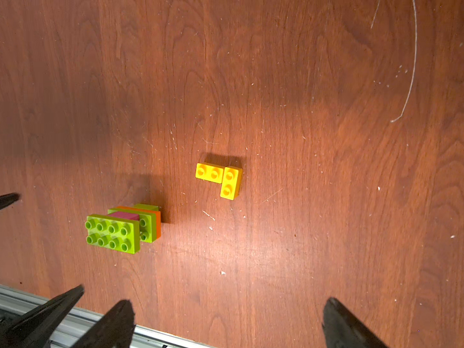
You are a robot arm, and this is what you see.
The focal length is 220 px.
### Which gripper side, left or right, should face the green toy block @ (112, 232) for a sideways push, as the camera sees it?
left

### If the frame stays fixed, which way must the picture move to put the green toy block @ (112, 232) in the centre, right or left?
right

